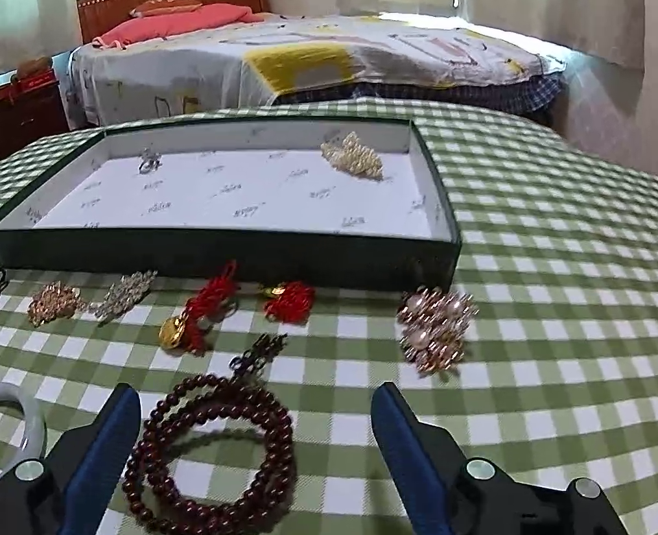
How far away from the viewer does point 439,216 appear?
0.803 feet

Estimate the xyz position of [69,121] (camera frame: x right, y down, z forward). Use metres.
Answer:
(-1.525, -0.926, 1.939)

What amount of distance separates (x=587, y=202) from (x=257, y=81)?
51.0cm

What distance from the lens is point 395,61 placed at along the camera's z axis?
0.785m

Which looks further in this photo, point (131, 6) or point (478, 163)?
point (131, 6)

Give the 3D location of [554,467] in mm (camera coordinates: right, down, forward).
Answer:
(99, 79, 132)

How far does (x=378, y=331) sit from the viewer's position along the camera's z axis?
19.5cm

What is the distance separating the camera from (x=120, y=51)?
1336 mm

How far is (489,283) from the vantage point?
0.741ft

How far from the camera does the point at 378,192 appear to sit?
308 millimetres

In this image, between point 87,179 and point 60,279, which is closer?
point 60,279

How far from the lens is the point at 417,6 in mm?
1608

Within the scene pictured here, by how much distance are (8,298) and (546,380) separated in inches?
12.85

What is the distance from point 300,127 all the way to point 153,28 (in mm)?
1983

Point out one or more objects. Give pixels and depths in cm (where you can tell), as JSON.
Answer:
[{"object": "tray", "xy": [231, 253], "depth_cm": 20.8}, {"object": "tabletop", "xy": [581, 324], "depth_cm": 19.9}, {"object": "ring", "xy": [148, 162]}, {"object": "pearl brooch", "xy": [437, 327], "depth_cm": 18.0}, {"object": "coiled bead bracelet", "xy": [215, 461]}]

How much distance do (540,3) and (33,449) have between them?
6.057 ft

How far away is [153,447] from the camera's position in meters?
0.128

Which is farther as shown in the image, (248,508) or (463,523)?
(248,508)
